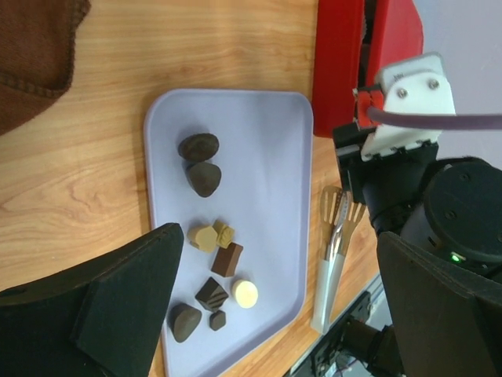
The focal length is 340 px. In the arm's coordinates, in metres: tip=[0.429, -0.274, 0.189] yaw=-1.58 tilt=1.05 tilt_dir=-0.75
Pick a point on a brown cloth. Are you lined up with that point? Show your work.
Brown cloth: at (6, 37)
Going straight down, the gripper lands at: (109, 187)
Gap right in the picture ≈ -0.063 m
Gap up in the picture ≈ 0.089 m
Picture right, in the arm's axes = (cos(yaw), sin(yaw)) = (cos(-1.58), sin(-1.58)) = (-0.009, -1.000)
Picture up, in the arm's axes = (-sin(yaw), cos(yaw)) = (1.000, -0.009)
Move = gap right · picture right + gap up · picture up = -0.063 · (-0.009, -1.000) + 0.089 · (1.000, -0.009) = (0.090, 0.062) m
Target = tip + move = (0.429, -0.274) + (0.090, 0.062) = (0.519, -0.212) m
Distance to move = √(0.090² + 0.062²) = 0.109 m
Lined up (within 0.02 m)? 0.109 ≥ 0.02, so no
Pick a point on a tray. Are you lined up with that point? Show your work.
Tray: at (258, 121)
Going straight down, the gripper lands at: (109, 187)
Gap right in the picture ≈ 0.158 m
Gap up in the picture ≈ 0.055 m
Picture right, in the arm's axes = (cos(yaw), sin(yaw)) = (cos(-1.58), sin(-1.58)) = (-0.009, -1.000)
Picture up, in the arm's axes = (-sin(yaw), cos(yaw)) = (1.000, -0.009)
Move = gap right · picture right + gap up · picture up = 0.158 · (-0.009, -1.000) + 0.055 · (1.000, -0.009) = (0.054, -0.158) m
Target = tip + move = (0.429, -0.274) + (0.054, -0.158) = (0.483, -0.432) m
Distance to move = √(0.054² + (-0.158)²) = 0.167 m
Lined up (within 0.02 m)? 0.167 ≥ 0.02, so no
